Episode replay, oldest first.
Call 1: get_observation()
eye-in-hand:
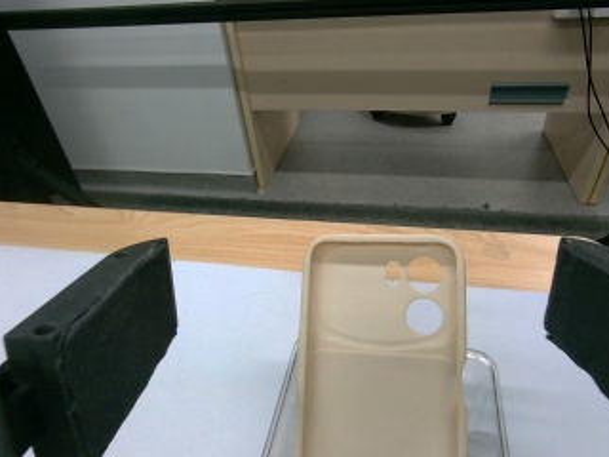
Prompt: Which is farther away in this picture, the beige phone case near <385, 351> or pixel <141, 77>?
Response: pixel <141, 77>

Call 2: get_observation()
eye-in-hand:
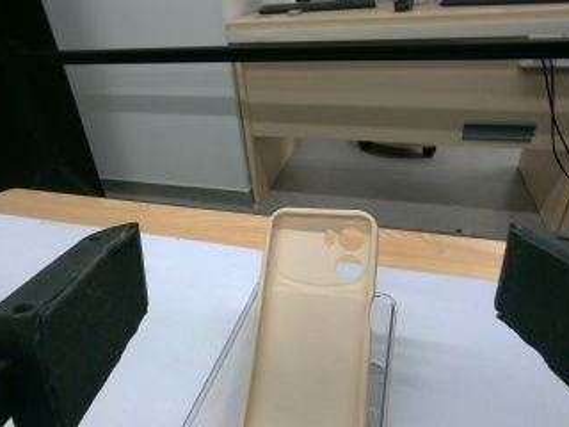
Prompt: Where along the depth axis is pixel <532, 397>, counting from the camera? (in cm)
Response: 26.8 cm

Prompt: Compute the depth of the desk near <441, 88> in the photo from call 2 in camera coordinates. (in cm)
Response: 125.2 cm

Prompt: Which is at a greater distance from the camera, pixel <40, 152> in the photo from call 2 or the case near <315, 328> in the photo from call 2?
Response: pixel <40, 152> in the photo from call 2

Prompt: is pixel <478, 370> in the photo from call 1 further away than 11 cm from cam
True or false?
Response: true

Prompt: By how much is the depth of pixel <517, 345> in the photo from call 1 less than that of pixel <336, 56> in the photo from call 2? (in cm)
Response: 71.8 cm

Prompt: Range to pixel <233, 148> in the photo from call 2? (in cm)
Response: 160.0 cm

